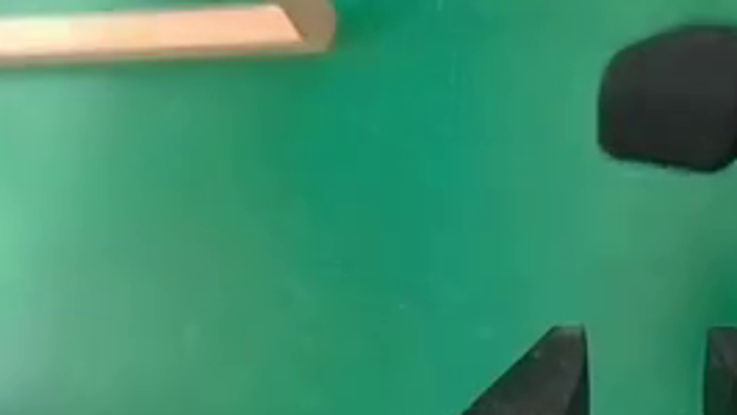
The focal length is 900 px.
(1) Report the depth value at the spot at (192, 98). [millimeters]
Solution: 403 millimetres
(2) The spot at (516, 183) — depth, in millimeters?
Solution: 327 millimetres
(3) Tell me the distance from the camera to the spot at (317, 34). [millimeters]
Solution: 385 millimetres
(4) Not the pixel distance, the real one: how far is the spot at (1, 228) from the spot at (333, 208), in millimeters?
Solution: 144 millimetres
